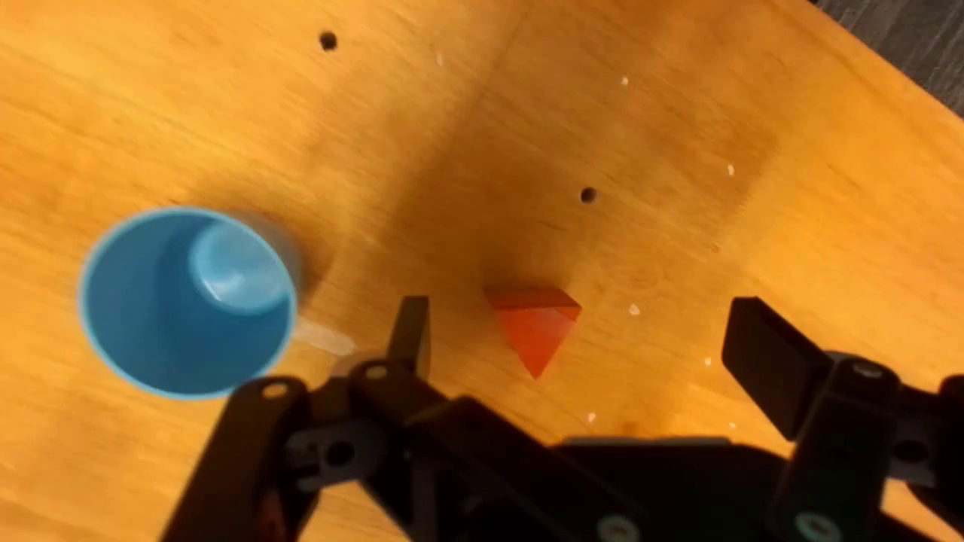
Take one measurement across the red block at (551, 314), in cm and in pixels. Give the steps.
Real size ≈ 3.9 cm
Edges: (508, 336), (575, 302)
Size in the image = sqrt((575 - 508)^2 + (336 - 302)^2) = 75 px
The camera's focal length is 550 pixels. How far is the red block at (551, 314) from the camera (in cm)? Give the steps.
Distance = focal length * real size / size in the image = 550 * 3.9 / 75 = 28.6 cm
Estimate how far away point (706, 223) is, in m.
0.326
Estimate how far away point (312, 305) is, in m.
0.301
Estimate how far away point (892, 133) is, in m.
0.335
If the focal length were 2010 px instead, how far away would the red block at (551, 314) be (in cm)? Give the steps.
Distance = focal length * real size / size in the image = 2010 * 3.9 / 75 = 104.5 cm
